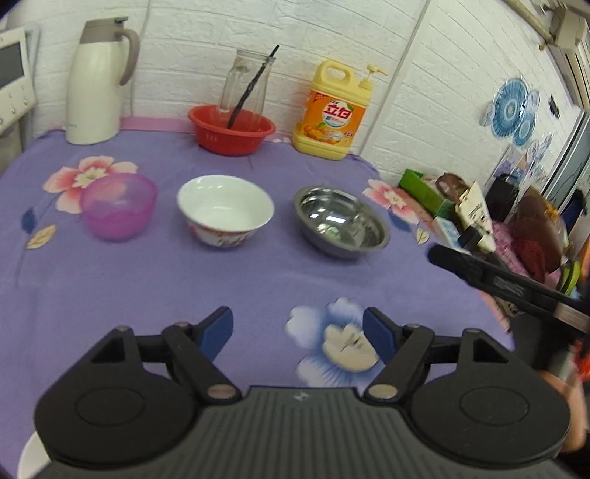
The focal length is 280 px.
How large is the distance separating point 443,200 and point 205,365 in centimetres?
88.0

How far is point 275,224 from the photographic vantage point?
1.268 feet

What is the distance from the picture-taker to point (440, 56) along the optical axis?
628mm

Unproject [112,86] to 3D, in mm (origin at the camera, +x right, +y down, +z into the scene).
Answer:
(-360, -297, 355)

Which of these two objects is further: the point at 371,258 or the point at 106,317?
the point at 371,258

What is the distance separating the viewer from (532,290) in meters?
0.154

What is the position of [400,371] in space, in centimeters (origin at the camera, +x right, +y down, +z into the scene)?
(2.7, 3.6, 6.9)

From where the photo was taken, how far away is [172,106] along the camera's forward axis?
0.533 m

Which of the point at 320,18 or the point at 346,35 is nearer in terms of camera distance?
the point at 320,18

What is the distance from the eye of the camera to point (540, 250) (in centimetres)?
84.5

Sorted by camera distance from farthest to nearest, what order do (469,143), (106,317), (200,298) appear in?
(469,143)
(200,298)
(106,317)

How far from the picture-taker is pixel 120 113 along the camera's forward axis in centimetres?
43.0

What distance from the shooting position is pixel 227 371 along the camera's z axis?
0.211 meters

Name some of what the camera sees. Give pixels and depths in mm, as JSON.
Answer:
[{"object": "shallow stainless steel bowl", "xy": [341, 220], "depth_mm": 413}, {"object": "tabletop", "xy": [110, 295], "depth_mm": 216}, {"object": "cream thermos jug", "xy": [98, 83], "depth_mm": 327}, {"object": "pump", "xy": [332, 112], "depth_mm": 573}, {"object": "translucent pink plastic bowl", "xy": [118, 206], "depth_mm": 302}, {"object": "red plastic basin", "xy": [232, 133], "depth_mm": 445}]

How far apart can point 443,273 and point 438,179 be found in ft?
1.771

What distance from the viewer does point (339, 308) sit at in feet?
1.015

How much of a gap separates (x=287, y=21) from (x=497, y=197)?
1.286 m

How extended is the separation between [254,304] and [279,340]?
47 millimetres
